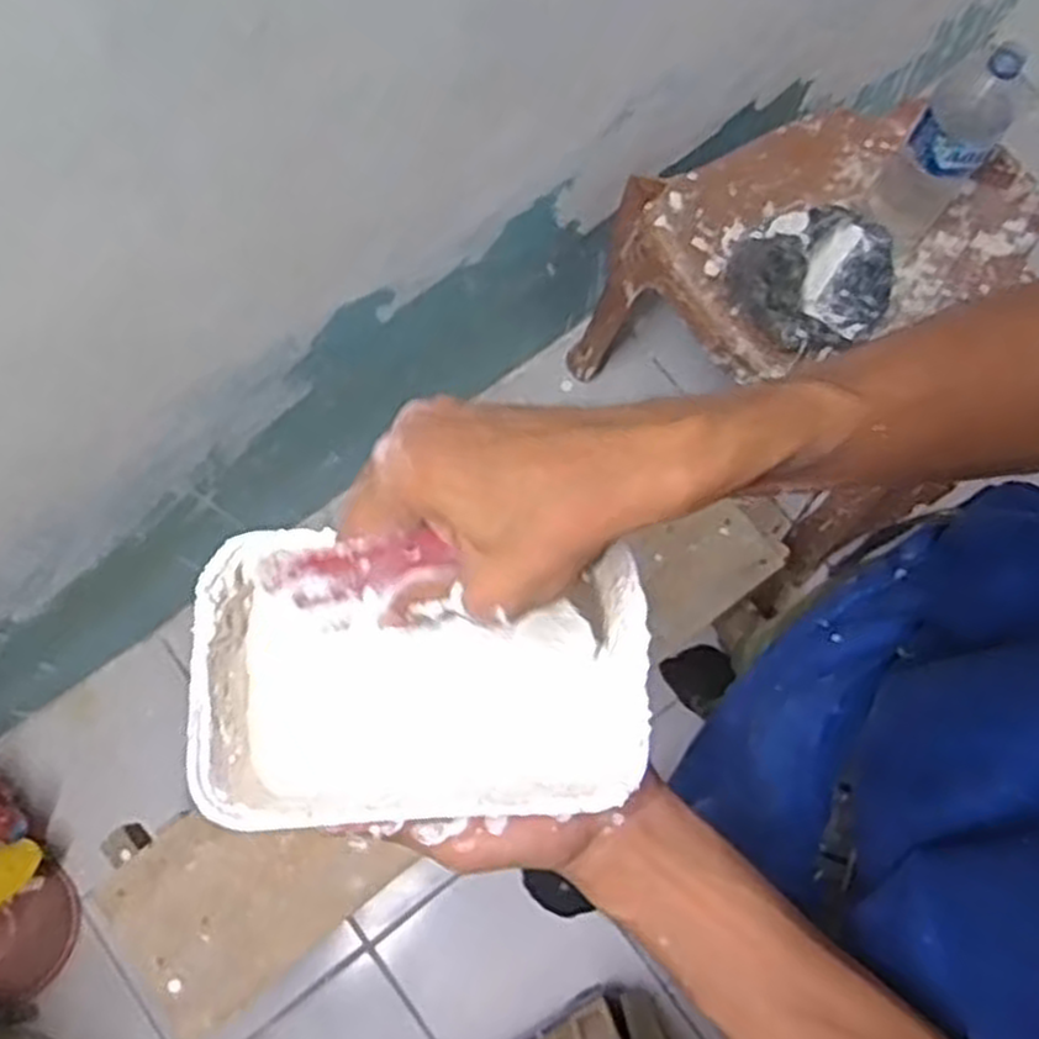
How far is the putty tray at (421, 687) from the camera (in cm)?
40.0
